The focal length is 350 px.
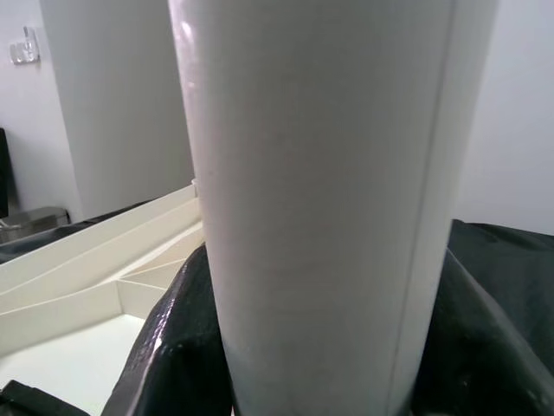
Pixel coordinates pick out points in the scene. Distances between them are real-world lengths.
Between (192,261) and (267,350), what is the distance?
0.087 ft

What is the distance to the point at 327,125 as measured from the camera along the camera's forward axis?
48 mm

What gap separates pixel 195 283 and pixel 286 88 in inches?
1.55

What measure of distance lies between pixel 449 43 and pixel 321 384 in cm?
5.3

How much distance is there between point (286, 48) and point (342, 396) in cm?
5.3

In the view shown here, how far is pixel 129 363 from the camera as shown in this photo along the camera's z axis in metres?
0.06

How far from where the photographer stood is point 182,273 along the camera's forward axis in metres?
0.07

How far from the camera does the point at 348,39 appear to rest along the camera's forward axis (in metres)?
0.04

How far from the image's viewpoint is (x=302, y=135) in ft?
0.16

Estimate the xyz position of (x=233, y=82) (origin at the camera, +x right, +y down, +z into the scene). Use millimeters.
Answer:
(-6, -17, 49)

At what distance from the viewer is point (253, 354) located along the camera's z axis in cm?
5.6

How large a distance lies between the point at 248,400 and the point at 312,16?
2.39 inches

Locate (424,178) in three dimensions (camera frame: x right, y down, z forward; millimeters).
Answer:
(22, -4, 53)

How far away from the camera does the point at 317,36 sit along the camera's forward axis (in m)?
0.04

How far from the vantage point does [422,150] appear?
0.05 metres

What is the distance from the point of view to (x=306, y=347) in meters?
0.05

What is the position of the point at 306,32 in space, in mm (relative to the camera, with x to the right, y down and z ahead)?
(4, -21, 43)
